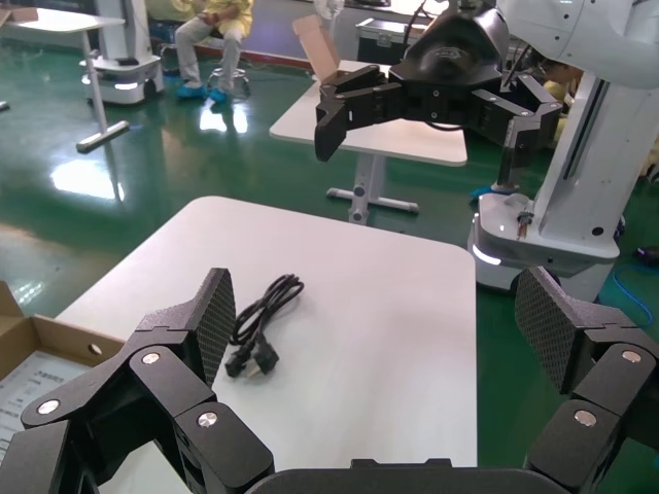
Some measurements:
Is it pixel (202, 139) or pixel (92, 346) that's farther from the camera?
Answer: pixel (202, 139)
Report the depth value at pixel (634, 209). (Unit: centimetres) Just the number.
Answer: 310
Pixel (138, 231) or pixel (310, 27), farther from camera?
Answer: pixel (138, 231)
